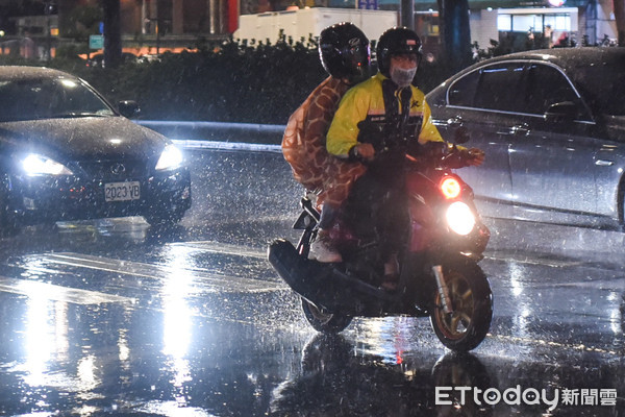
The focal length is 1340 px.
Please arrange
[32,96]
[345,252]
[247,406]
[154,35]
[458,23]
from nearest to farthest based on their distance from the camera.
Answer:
1. [247,406]
2. [345,252]
3. [32,96]
4. [458,23]
5. [154,35]

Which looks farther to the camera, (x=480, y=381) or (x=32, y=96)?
(x=32, y=96)

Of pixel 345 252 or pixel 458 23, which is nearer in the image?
pixel 345 252

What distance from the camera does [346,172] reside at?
737cm

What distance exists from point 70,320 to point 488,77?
524cm

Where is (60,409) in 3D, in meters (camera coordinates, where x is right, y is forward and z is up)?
(-1.15, 6.11, -0.91)

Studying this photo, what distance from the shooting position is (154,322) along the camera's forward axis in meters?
8.38

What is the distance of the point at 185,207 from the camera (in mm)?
13453

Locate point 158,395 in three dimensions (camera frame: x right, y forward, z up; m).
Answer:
(-0.73, 6.39, -0.89)

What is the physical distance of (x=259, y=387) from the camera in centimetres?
657

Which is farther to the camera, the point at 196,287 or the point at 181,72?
the point at 181,72

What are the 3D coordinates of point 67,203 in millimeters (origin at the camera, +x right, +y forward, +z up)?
(-2287, 12500, 44)

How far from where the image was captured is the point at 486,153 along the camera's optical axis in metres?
11.7

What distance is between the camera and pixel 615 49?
11867 mm

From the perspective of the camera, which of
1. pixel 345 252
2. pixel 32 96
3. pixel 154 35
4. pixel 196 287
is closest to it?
pixel 345 252

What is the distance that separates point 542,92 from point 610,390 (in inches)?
223

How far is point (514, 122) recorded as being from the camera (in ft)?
38.1

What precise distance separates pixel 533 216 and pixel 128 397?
5731 millimetres

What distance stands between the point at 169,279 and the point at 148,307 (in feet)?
3.86

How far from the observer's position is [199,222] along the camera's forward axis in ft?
45.5

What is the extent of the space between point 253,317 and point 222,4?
5847cm

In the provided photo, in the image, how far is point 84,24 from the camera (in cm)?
6550

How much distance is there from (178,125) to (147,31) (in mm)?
43722
